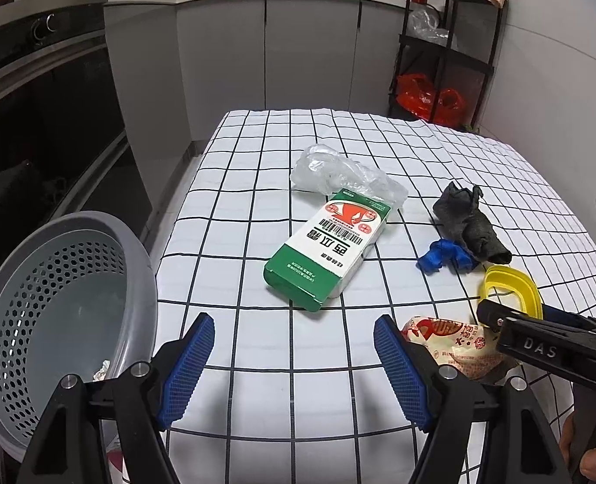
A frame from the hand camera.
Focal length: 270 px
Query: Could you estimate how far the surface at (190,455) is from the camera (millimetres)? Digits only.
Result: 113
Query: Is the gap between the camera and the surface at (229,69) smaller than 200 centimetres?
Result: yes
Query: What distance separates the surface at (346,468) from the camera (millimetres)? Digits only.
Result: 115
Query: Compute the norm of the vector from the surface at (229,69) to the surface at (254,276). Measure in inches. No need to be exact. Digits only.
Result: 40
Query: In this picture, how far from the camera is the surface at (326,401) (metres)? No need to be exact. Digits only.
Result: 0.15
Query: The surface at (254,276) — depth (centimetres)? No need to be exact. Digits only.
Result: 21
